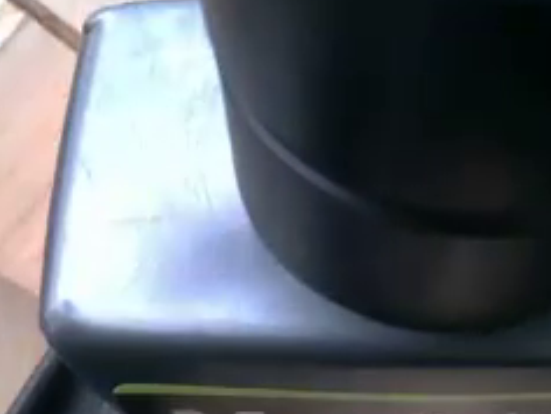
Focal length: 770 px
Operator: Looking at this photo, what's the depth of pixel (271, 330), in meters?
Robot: around 0.067 m
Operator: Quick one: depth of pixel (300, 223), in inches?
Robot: around 2.4 in
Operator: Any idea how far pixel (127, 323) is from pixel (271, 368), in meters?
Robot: around 0.014 m
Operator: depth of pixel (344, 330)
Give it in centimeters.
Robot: around 6.7 cm
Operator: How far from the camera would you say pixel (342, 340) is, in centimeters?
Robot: around 6.7 cm
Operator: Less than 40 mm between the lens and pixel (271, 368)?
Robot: no
